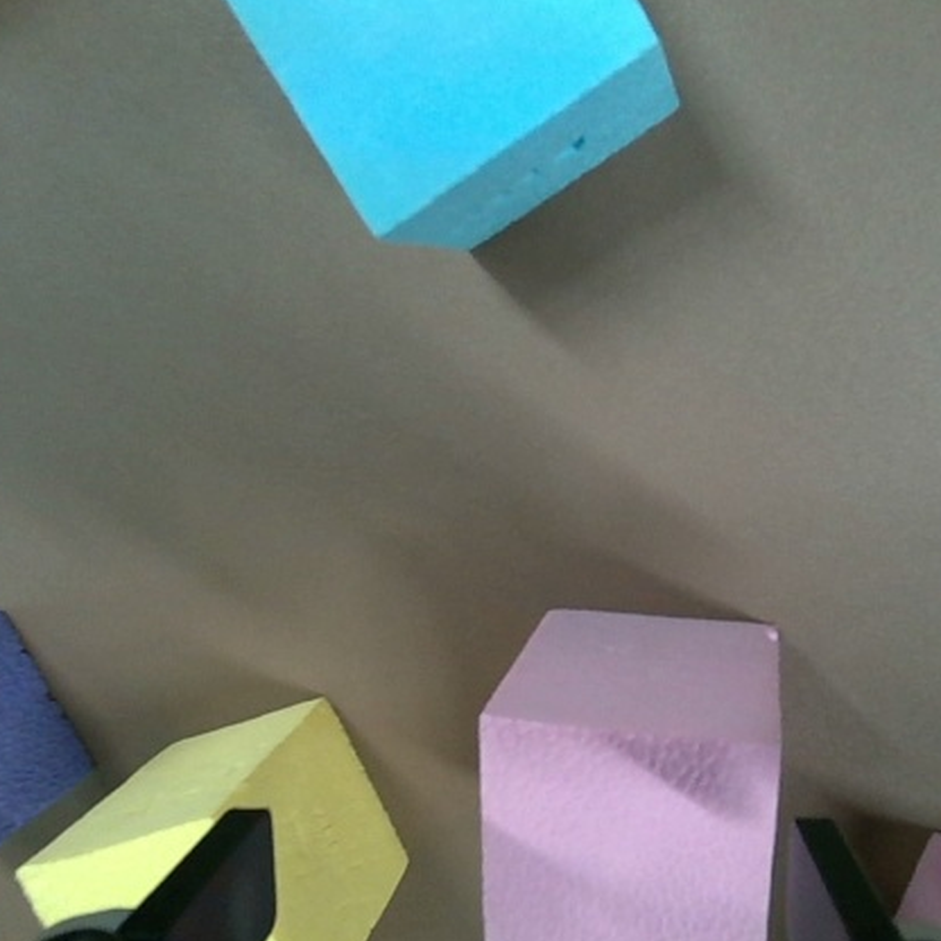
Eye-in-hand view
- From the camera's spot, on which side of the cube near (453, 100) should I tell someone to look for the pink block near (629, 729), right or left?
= right
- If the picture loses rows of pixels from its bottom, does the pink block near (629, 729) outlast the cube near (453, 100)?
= no
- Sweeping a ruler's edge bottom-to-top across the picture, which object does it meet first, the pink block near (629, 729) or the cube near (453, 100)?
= the pink block
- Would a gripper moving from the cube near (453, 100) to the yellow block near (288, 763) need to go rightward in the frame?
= no
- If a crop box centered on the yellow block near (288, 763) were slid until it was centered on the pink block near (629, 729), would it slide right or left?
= right
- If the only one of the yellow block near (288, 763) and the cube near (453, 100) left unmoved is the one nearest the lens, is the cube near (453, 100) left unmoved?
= yes
